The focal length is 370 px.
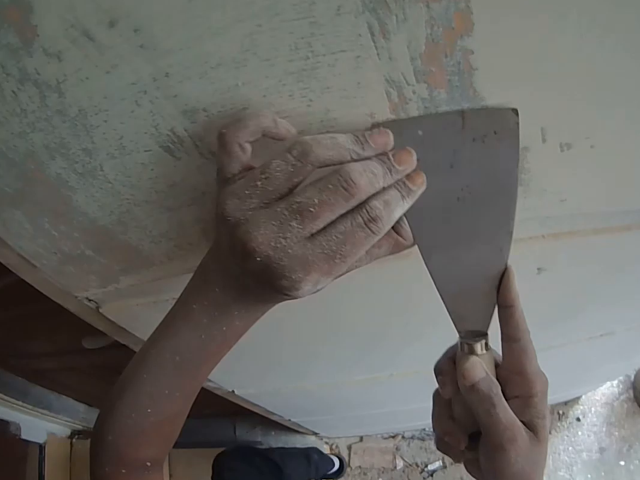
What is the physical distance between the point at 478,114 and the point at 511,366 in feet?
0.450

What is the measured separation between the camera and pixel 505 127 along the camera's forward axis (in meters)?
0.160

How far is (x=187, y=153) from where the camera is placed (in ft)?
0.583

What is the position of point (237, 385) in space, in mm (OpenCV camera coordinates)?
(-137, 233, 562)

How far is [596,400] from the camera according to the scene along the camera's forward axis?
3.738 feet

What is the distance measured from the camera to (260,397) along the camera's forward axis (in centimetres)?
61.6

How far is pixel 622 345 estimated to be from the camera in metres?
1.059

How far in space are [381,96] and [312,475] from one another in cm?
92.4

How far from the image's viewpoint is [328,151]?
6.06 inches

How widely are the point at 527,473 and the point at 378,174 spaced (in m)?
0.184

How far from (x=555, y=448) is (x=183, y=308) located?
153.9 centimetres

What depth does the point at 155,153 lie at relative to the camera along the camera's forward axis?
0.175m

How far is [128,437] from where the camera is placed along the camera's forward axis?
9.06 inches

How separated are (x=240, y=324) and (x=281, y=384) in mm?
401

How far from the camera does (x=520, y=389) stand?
0.571 ft

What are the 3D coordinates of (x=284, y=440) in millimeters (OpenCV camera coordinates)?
(-133, 706, 1174)

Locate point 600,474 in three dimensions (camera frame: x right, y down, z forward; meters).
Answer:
(1.149, 0.904, 0.944)
